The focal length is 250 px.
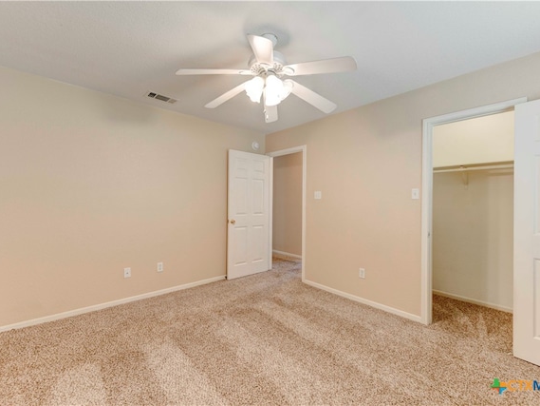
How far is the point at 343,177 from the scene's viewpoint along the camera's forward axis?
327 cm

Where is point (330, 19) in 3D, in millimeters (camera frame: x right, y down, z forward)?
(394, -1191, 1643)

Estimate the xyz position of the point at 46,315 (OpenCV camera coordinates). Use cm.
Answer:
(-219, 109, 244)

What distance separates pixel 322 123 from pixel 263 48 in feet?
7.05

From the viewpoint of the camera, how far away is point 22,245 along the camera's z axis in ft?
7.61

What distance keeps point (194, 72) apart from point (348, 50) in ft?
3.94

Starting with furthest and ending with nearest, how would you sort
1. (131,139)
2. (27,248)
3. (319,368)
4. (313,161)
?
(313,161) > (131,139) > (27,248) > (319,368)

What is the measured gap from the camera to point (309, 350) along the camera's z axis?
2039 millimetres

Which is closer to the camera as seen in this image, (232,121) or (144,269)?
(144,269)

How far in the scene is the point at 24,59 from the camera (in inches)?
82.6

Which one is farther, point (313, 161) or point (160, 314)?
point (313, 161)

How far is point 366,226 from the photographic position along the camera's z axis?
3.03 meters

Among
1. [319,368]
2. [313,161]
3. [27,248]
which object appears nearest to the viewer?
[319,368]

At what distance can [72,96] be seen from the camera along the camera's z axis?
256cm

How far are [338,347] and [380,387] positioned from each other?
1.51 feet

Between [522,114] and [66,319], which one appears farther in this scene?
[66,319]

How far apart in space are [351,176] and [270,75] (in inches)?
71.8

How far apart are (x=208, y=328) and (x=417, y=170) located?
2588mm

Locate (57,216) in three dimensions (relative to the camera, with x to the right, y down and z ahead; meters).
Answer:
(-2.12, 0.13, 2.49)

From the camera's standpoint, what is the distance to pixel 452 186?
319 cm

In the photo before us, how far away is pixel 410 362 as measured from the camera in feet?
6.22

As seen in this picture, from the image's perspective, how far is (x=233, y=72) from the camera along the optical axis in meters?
1.77

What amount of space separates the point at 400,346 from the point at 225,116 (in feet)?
10.6
